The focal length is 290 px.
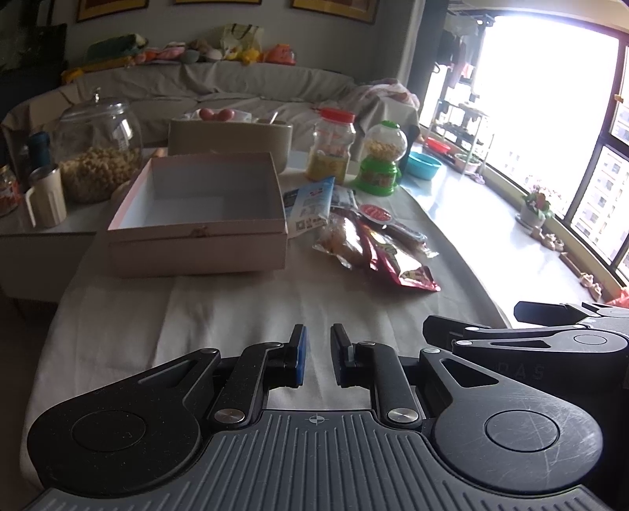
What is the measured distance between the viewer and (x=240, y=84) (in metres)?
1.791

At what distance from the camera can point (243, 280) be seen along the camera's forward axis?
1.082 ft

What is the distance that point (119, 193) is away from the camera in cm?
57.3

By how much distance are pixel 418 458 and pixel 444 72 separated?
12.027ft

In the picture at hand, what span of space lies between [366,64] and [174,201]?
7.480 feet

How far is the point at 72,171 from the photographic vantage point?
52.5cm

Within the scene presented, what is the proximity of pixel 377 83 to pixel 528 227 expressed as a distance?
179.0 centimetres

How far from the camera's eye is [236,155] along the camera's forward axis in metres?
0.453

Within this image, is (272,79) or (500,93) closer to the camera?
(272,79)

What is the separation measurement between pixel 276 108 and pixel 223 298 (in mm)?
1605

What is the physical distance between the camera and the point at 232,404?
0.214 feet

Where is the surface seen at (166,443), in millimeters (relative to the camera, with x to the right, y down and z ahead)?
(-31, 38, 46)

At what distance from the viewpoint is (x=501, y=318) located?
0.332 m

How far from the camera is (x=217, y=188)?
1.549ft

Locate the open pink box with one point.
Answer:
[205, 219]

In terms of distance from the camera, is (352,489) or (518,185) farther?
(518,185)

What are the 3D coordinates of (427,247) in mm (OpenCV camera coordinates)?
(185, -23, 463)

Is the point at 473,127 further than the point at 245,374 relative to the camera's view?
Yes
